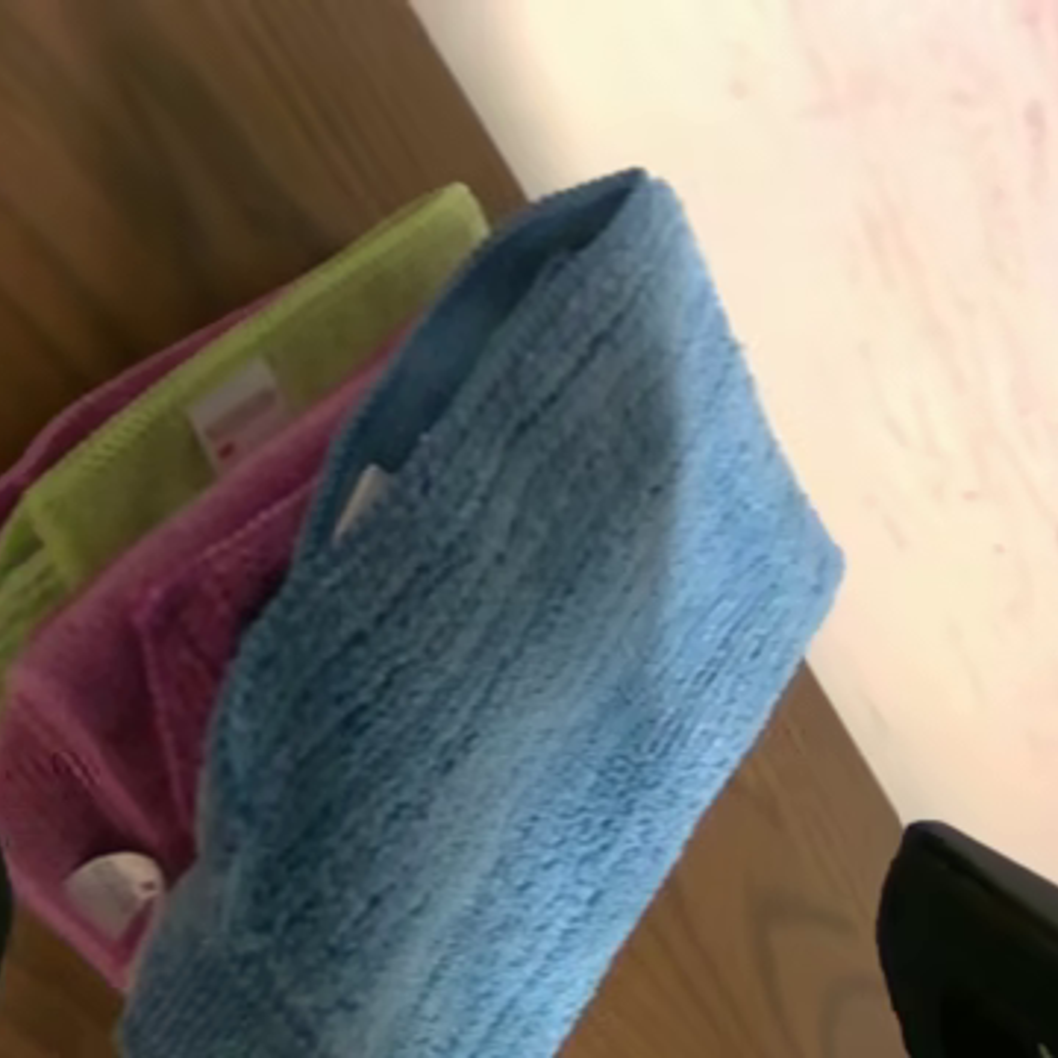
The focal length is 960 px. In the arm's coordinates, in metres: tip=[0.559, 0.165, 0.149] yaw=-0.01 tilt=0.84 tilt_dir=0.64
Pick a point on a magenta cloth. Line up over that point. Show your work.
Magenta cloth: pixel (113, 689)
Going straight down, the gripper lands at: (74, 723)
Offset right in the image ≈ 0.005 m
Offset up in the image ≈ 0.006 m
Image right, in the arm's axes = (cos(yaw), sin(yaw)) = (cos(-0.01), sin(-0.01)) = (1.000, -0.010)
Image up, in the arm's axes = (-sin(yaw), cos(yaw)) = (0.010, 1.000)
Move = offset right × image right + offset up × image up = 0.005 × (1.000, -0.010) + 0.006 × (0.010, 1.000) = (0.005, 0.006) m
Goal = tip + move = (0.559, 0.165) + (0.005, 0.006) = (0.564, 0.171) m
Distance to move = √(0.005² + 0.006²) = 0.008 m
Lined up to begin with (within 0.02 m)? 0.008 < 0.02, so yes
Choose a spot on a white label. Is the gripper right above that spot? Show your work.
White label: pixel (242, 412)
Going straight down, the gripper lands at: (74, 723)
Offset right in the image ≈ 0.036 m
Offset up in the image ≈ 0.057 m
Image right, in the arm's axes = (cos(yaw), sin(yaw)) = (cos(-0.01), sin(-0.01)) = (1.000, -0.010)
Image up, in the arm's axes = (-sin(yaw), cos(yaw)) = (0.010, 1.000)
Move = offset right × image right + offset up × image up = 0.036 × (1.000, -0.010) + 0.057 × (0.010, 1.000) = (0.037, 0.057) m
Goal = tip + move = (0.559, 0.165) + (0.037, 0.057) = (0.596, 0.222) m
Distance to move = √(0.037² + 0.057²) = 0.068 m
Lined up (within 0.02 m)? 0.068 ≥ 0.02, so no
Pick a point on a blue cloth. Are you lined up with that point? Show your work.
Blue cloth: pixel (518, 662)
Going straight down, the gripper lands at: (74, 723)
Offset right in the image ≈ 0.057 m
Offset up in the image ≈ 0.012 m
Image right, in the arm's axes = (cos(yaw), sin(yaw)) = (cos(-0.01), sin(-0.01)) = (1.000, -0.010)
Image up, in the arm's axes = (-sin(yaw), cos(yaw)) = (0.010, 1.000)
Move = offset right × image right + offset up × image up = 0.057 × (1.000, -0.010) + 0.012 × (0.010, 1.000) = (0.057, 0.011) m
Goal = tip + move = (0.559, 0.165) + (0.057, 0.011) = (0.616, 0.176) m
Distance to move = √(0.057² + 0.011²) = 0.058 m
Lined up (within 0.02 m)? 0.058 ≥ 0.02, so no
